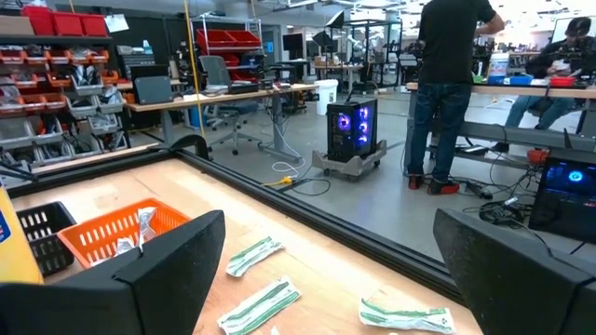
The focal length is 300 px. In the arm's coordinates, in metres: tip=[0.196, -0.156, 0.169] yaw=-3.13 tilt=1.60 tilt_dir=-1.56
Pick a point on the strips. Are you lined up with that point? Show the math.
Strips: pixel (261, 305)
Spot straight below the gripper: below the image
Offset right in the image ≈ -0.055 m
Offset up in the image ≈ 0.141 m
Image right, in the arm's axes = (cos(yaw), sin(yaw)) = (cos(-3.13), sin(-3.13)) = (-1.000, -0.012)
Image up, in the arm's axes = (-sin(yaw), cos(yaw)) = (0.012, -1.000)
Move = offset right × image right + offset up × image up = -0.055 × (-1.000, -0.012) + 0.141 × (0.012, -1.000) = (0.057, -0.140) m
Goal = tip + move = (0.196, -0.156) + (0.057, -0.140) = (0.253, -0.296) m
Length of the move = √(0.057² + (-0.140)²) = 0.151 m
Lined up (within 0.02 m)? 0.151 ≥ 0.02, so no
